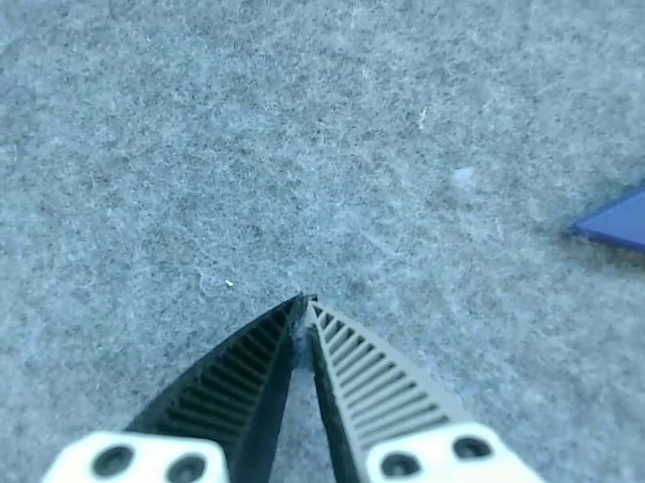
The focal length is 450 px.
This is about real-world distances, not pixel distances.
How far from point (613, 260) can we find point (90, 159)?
0.17m

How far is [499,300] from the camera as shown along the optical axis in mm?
132

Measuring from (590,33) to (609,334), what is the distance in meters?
0.09

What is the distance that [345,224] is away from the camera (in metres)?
0.14

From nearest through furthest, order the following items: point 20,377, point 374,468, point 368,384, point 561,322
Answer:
point 374,468
point 368,384
point 561,322
point 20,377

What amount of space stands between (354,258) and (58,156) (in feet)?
0.37

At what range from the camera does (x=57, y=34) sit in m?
0.17

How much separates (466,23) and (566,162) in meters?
0.05

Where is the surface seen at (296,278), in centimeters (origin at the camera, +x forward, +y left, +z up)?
(14.2, 0.8, -1.1)

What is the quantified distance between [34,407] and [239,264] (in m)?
0.08

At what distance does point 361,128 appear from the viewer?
14.5 cm

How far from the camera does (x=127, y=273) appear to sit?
15.4 centimetres

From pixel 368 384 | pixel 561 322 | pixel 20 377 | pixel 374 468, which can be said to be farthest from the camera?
pixel 20 377

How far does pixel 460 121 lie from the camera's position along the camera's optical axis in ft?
0.46

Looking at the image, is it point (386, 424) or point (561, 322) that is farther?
point (561, 322)

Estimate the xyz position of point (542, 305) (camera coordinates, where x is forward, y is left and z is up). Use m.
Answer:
(0.130, -0.063, -0.018)

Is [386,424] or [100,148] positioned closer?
[386,424]

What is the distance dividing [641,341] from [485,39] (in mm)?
99

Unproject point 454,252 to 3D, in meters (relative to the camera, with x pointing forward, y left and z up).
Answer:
(0.135, -0.039, -0.003)

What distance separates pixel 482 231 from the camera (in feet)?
0.44

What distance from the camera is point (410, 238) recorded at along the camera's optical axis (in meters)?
0.14

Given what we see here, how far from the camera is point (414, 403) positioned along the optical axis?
0.09 meters

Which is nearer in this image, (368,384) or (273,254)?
(368,384)
